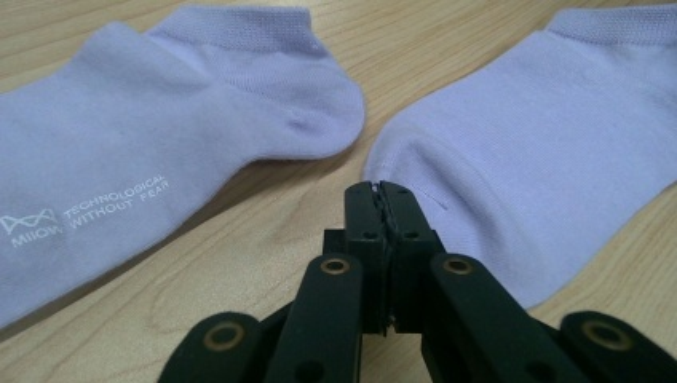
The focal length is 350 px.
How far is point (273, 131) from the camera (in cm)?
12.1
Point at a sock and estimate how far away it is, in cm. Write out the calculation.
Pixel: (529, 152)
Edges: (494, 63), (635, 211)
Apparent size = √((635 - 494)² + (211 - 63)²) = 204 px
Physical size ≈ 8.2 cm
Distance from the camera = focal length · physical size / apparent size = 350 · 8.2 / 204 = 14.1 cm
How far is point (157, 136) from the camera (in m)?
0.120
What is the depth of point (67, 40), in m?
0.139
